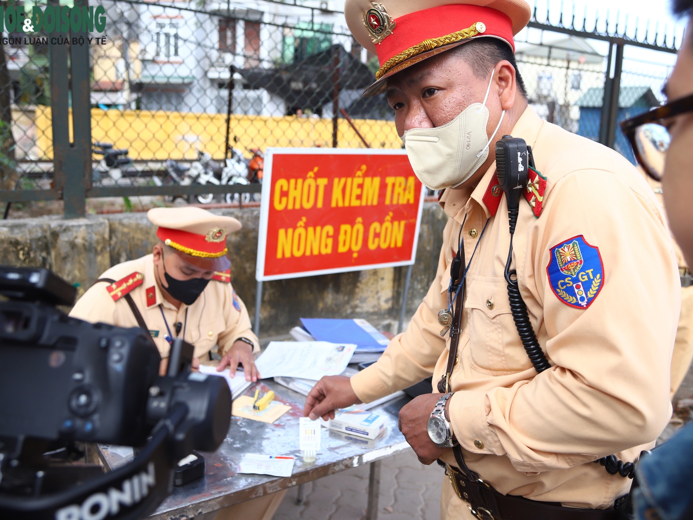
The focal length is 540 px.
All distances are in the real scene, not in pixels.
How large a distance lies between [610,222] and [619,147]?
19.4ft

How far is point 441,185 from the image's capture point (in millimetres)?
1478

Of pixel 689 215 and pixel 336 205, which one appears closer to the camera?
pixel 689 215

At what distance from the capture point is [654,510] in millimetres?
612

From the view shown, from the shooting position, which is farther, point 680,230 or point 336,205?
point 336,205

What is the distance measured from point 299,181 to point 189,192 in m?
0.76

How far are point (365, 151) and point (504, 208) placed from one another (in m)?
2.56

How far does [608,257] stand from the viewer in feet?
3.34

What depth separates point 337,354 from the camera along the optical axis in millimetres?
2420

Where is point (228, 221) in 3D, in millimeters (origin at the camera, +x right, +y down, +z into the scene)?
(-538, -178, 2480)

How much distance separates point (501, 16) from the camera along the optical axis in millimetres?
1435

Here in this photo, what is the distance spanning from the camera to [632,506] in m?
1.20

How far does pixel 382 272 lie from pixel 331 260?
0.75 m

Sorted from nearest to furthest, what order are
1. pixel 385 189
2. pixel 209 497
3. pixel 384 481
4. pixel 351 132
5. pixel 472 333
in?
pixel 472 333
pixel 209 497
pixel 384 481
pixel 385 189
pixel 351 132

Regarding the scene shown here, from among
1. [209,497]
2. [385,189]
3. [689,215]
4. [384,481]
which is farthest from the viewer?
[385,189]

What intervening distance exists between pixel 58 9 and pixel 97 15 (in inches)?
9.0

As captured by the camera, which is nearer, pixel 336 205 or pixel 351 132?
pixel 336 205

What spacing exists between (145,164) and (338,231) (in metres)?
2.27

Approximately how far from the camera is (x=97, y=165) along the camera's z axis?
12.0 ft

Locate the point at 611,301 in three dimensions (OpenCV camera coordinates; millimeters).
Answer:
(483, 76, 997)

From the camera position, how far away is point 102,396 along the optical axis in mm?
727

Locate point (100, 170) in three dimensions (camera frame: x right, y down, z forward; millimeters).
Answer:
(-1766, -643, 3881)

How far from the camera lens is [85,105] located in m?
3.13
